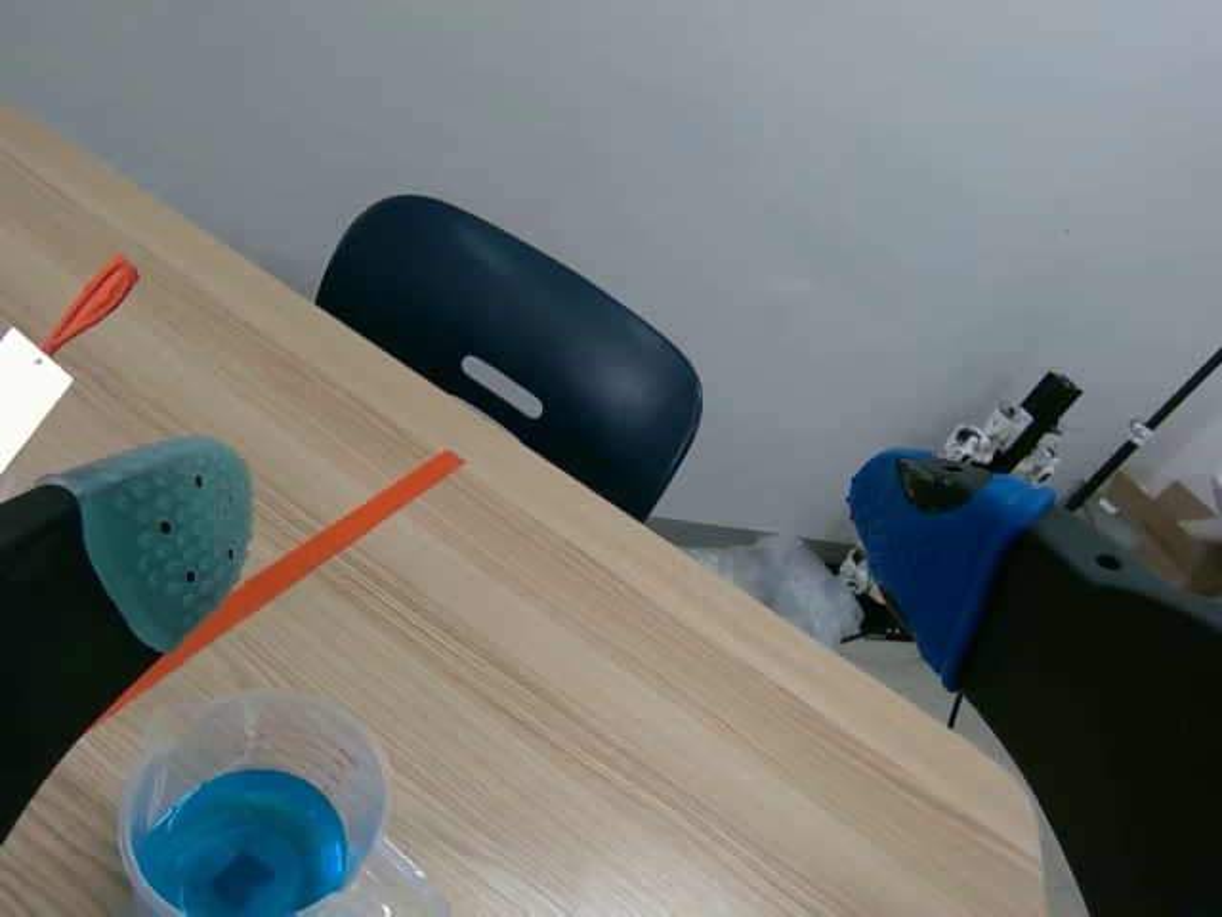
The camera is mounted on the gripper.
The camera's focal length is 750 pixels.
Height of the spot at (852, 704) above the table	0.000 m
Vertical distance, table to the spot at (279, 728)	0.072 m
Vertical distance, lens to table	0.389 m
